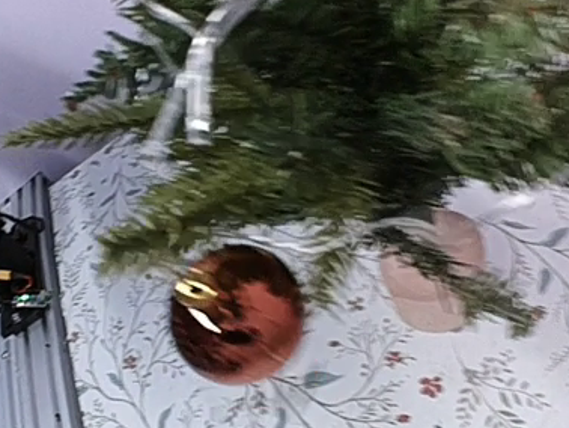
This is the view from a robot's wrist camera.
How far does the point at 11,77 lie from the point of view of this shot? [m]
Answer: 0.671
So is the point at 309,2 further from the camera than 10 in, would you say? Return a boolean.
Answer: false
